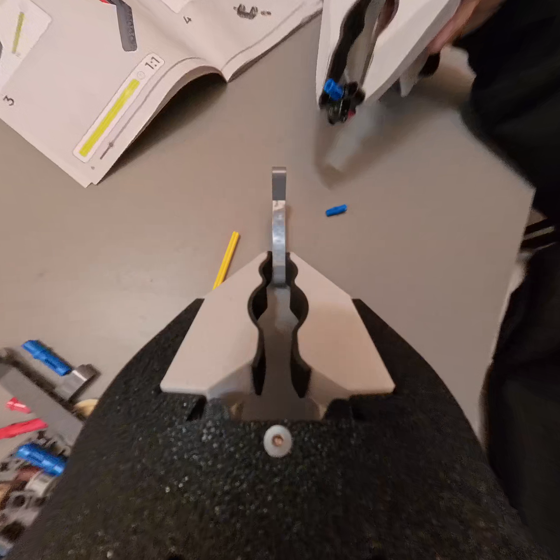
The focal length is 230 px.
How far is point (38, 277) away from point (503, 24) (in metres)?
0.36

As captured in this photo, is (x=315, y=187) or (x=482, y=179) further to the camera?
(x=482, y=179)

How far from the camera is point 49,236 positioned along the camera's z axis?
130mm

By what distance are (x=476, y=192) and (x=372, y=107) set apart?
123 millimetres

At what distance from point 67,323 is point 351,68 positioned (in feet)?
0.75

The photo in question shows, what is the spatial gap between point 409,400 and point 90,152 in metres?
0.20

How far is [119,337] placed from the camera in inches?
5.03

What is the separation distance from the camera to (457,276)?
19.1 centimetres

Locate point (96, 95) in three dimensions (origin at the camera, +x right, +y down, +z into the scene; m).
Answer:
(-0.108, -0.109, 0.139)

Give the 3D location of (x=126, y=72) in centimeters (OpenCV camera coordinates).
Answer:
(-9.1, -12.3, 13.9)

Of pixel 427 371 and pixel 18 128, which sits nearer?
pixel 427 371

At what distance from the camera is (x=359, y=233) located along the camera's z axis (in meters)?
0.18

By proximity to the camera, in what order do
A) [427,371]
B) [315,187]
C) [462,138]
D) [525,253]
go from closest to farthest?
1. [427,371]
2. [315,187]
3. [462,138]
4. [525,253]

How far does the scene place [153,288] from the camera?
0.14 m

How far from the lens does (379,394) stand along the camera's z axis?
0.06 meters

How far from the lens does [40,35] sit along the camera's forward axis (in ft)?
0.44

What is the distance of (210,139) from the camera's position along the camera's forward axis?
16.6 centimetres
